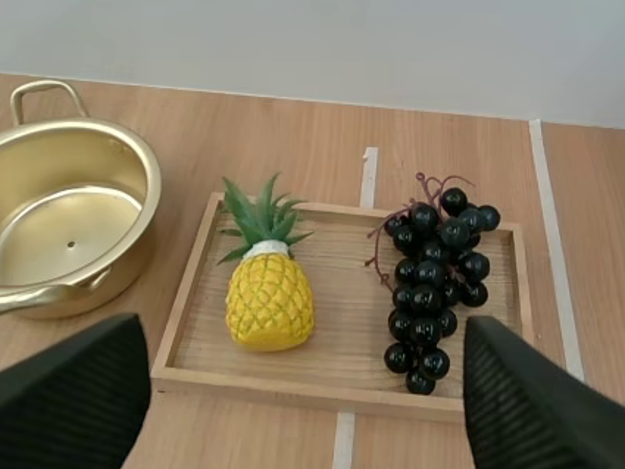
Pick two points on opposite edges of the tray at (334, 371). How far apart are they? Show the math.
True size ~ 16.0 cm
Edges: (336, 410), (356, 209)
Apparent size = sqrt((356 - 336)**2 + (410 - 209)**2) = 202 px
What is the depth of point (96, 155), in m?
0.466
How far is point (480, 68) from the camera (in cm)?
54.7
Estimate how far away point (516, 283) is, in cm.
44.4
